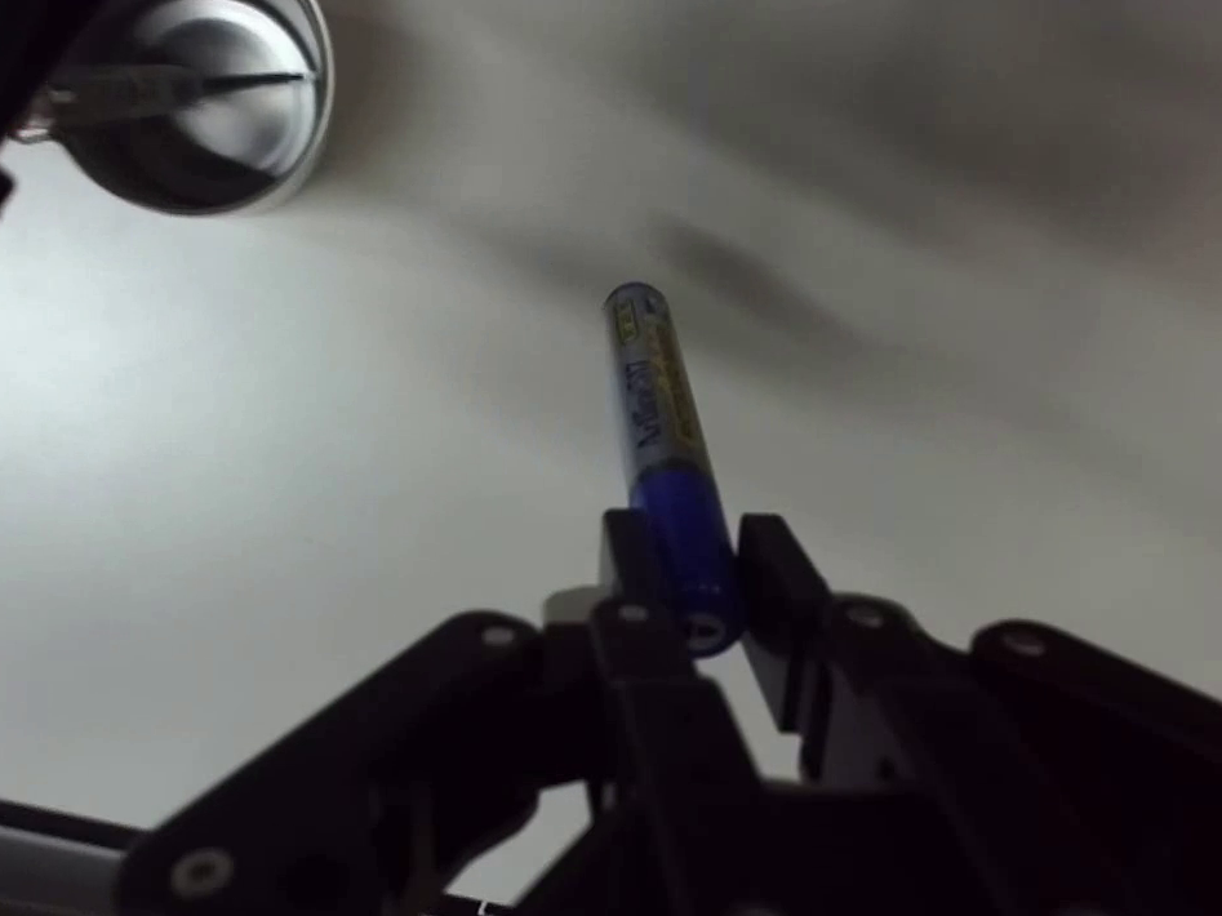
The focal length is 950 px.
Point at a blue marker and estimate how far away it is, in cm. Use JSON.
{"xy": [669, 468], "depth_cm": 18.9}
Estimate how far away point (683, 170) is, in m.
0.402
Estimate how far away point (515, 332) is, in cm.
40.5
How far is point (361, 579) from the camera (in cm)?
42.0
